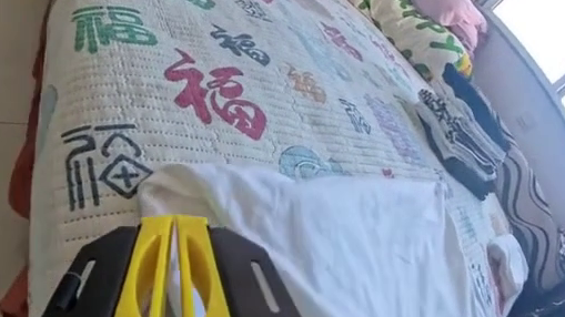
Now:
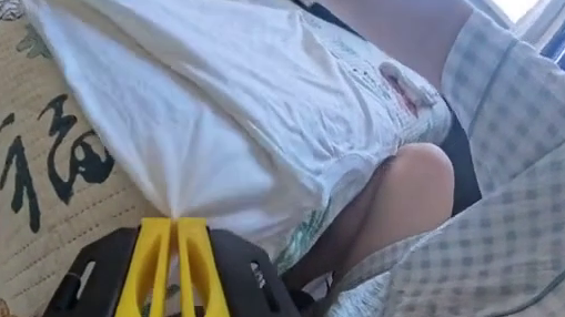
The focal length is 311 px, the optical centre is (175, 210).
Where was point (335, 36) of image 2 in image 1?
[461, 203]
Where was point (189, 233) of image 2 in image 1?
moved
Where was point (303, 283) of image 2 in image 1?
out of view
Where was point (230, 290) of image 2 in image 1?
on the gripper
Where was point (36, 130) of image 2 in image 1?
out of view
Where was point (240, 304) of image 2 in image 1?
on the gripper
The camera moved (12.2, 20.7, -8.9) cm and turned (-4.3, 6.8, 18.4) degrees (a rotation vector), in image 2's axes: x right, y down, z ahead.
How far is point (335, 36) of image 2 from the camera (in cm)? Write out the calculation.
Match in image 1: (461, 203)
Lens distortion: too large to triangulate
Depth ≈ 68.1 cm
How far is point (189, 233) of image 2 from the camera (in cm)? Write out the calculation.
Match in image 1: it moved, so can't triangulate
Depth ≈ 11.3 cm
